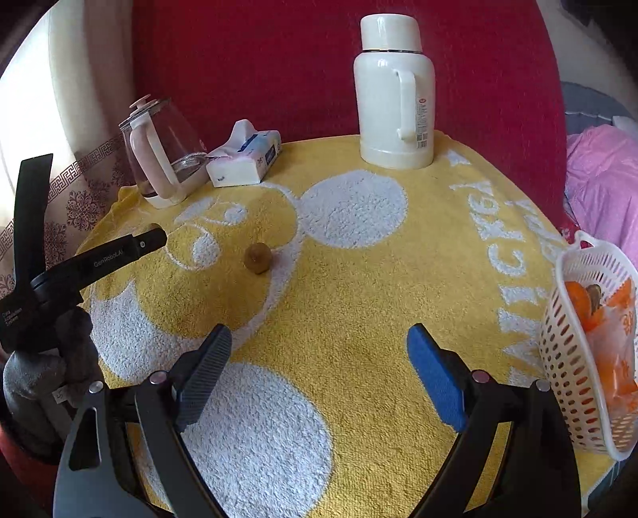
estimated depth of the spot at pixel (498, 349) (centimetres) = 13.7
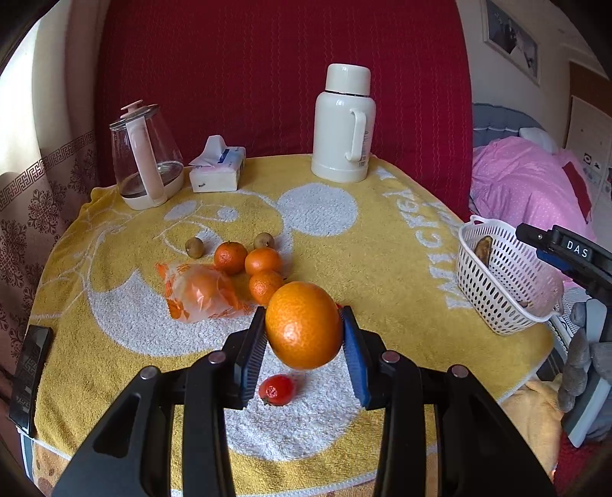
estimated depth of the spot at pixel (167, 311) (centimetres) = 22.3
